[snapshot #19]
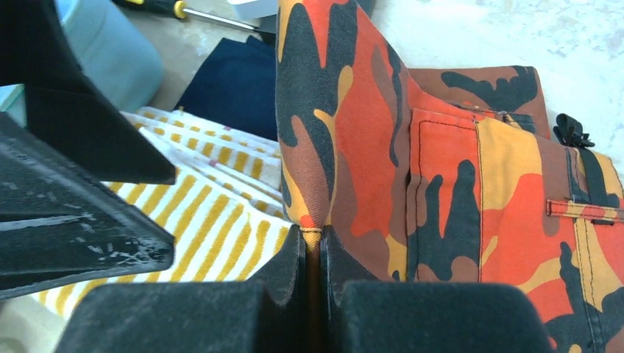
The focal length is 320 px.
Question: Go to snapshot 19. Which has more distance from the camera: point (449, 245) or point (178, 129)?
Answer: point (178, 129)

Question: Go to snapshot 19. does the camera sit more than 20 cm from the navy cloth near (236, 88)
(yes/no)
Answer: yes

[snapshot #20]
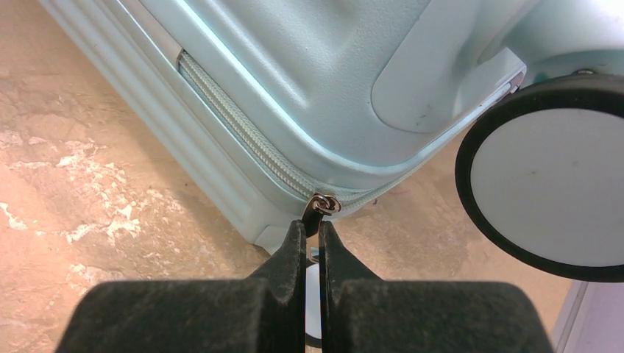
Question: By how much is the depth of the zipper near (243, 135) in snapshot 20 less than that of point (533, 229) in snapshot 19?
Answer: 9.0 cm

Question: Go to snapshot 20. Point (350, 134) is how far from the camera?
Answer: 12.3 cm

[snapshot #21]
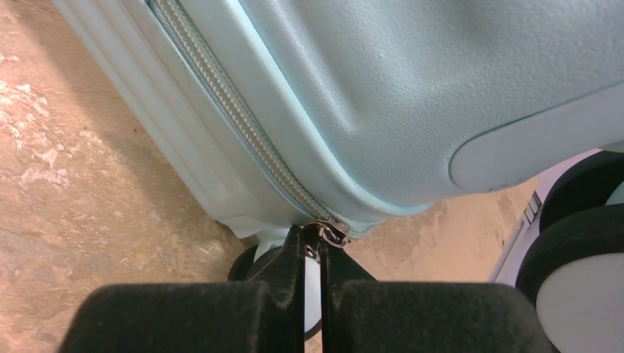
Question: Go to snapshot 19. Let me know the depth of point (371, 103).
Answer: 16.9 cm

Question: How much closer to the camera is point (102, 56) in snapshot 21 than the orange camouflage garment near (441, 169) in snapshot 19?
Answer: 7.3 cm

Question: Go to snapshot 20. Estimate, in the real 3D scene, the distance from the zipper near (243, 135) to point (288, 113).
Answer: 2.7 cm

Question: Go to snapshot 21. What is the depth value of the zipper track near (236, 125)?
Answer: 10.2 cm

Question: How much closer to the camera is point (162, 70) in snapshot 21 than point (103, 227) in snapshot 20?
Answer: 9.3 cm

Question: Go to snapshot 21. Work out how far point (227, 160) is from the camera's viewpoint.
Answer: 12.7 cm

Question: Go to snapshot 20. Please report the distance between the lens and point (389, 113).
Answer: 11.8 cm

